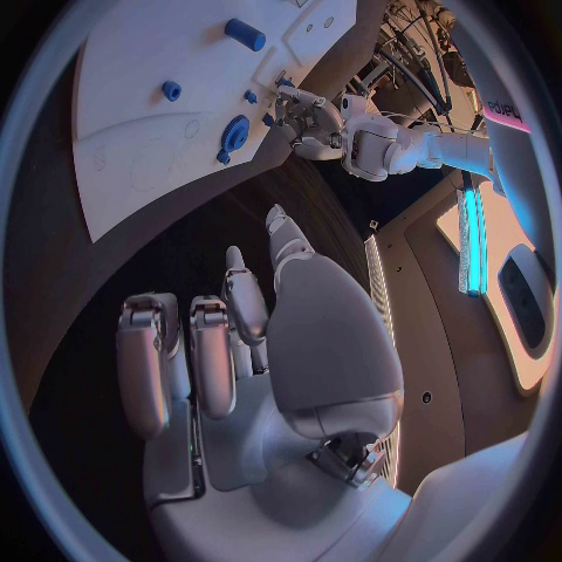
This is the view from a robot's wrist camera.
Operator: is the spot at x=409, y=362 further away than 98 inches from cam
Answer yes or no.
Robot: no
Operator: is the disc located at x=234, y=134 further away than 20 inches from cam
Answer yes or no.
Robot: no
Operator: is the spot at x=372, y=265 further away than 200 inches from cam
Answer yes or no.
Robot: no
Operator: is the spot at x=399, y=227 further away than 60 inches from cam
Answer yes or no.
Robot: yes
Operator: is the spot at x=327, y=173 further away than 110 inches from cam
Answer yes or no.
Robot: no
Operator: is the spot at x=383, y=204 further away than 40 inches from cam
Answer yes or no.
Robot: yes
